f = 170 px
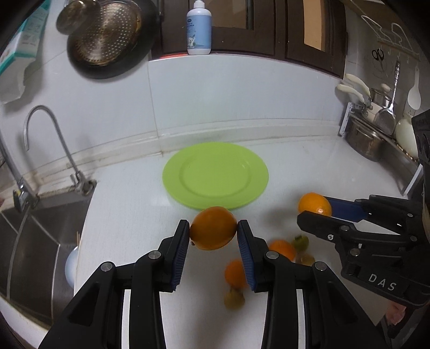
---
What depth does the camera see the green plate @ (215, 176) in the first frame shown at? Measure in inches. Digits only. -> 13.5
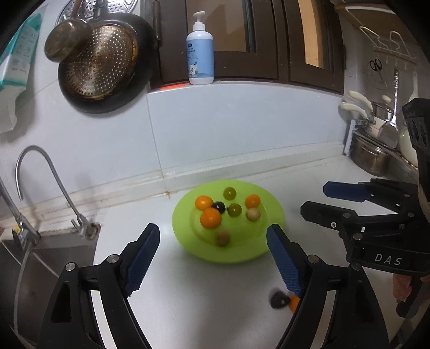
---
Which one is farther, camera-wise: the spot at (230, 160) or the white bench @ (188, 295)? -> spot at (230, 160)
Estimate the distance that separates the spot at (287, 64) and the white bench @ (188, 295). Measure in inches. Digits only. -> 24.2
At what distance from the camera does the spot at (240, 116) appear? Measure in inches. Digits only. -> 14.5
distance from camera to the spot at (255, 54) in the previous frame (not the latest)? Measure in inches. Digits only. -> 14.3
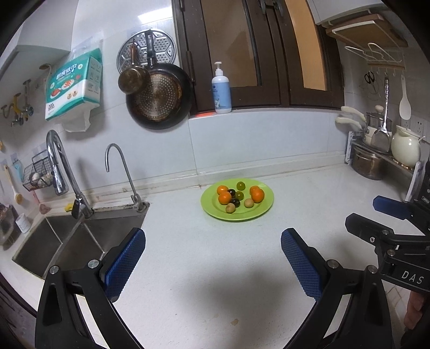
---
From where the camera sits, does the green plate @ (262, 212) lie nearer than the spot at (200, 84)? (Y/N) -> Y
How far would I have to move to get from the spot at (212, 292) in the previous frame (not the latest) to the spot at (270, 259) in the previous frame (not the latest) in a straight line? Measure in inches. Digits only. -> 4.3
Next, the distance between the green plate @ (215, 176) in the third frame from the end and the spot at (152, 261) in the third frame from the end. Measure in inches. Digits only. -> 11.0
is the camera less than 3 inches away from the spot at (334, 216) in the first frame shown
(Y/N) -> N
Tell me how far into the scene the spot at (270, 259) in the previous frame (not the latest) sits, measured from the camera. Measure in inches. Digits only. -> 9.4
